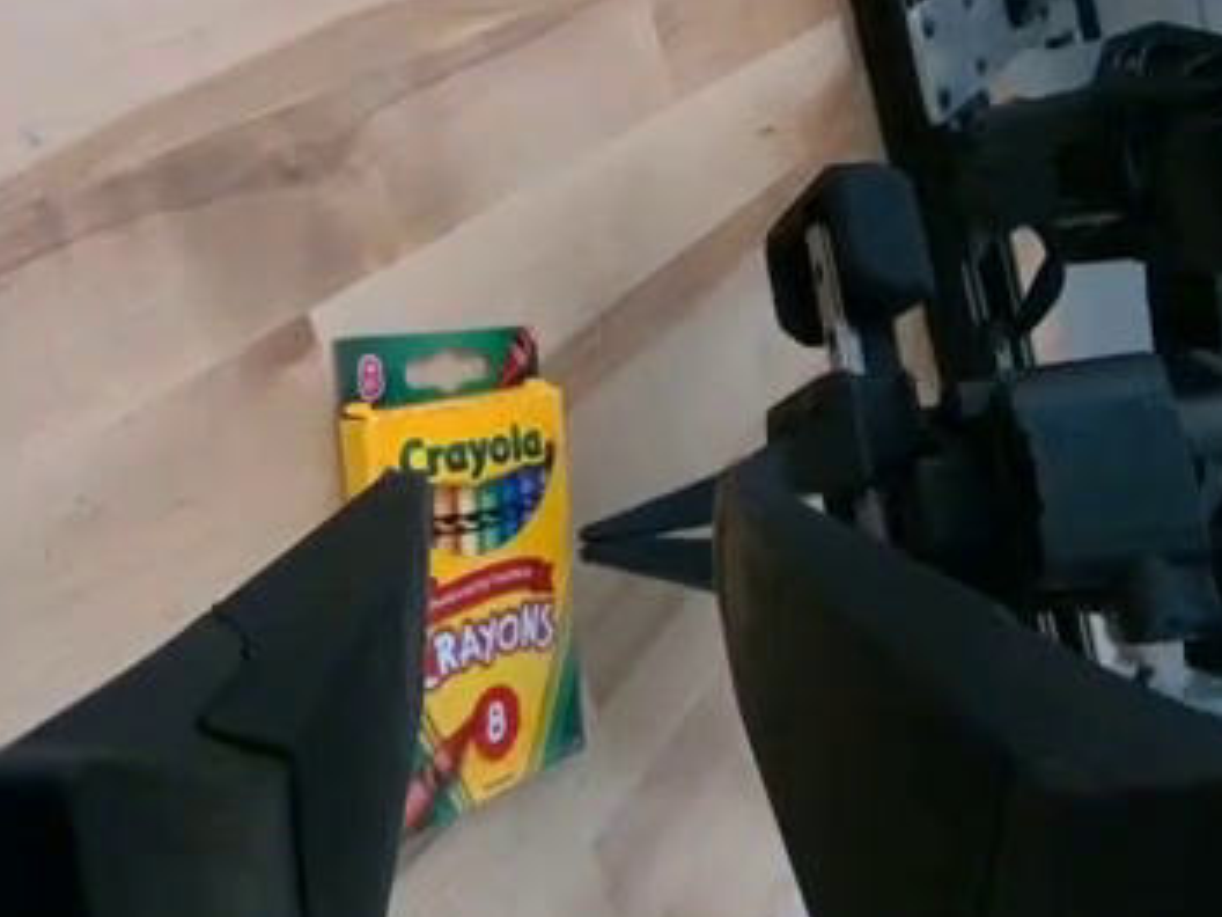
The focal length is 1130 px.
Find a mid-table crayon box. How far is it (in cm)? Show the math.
Position in the image: (550, 560)
Edge pixels: (442, 331), (481, 802)
Size in the image = sqrt((481 - 442)^2 + (802 - 331)^2) = 473 px
Actual size ≈ 11.4 cm
Distance from the camera = focal length * actual size / size in the image = 1130 * 11.4 / 473 = 27.2 cm
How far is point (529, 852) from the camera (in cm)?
29.6
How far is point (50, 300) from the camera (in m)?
0.209
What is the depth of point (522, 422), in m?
0.289
